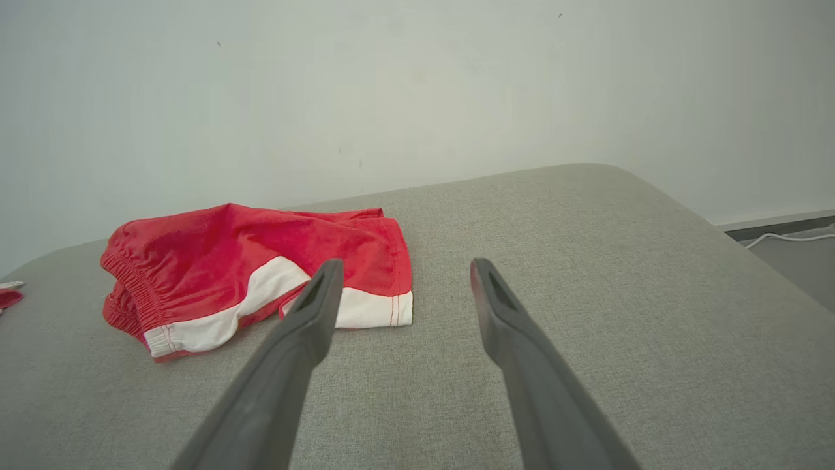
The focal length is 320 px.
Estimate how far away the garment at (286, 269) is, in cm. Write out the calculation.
Actual span ≈ 26.5 cm
Edge pixels: (108, 296), (408, 251)
Span in the image = √((408 − 108)² + (296 − 251)²) = 303 px
Depth = focal length × actual span / span in the image = 320 × 26.5 / 303 = 28.0 cm
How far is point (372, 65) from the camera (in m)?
0.53
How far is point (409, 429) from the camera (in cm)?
20.5
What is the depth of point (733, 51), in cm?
52.7
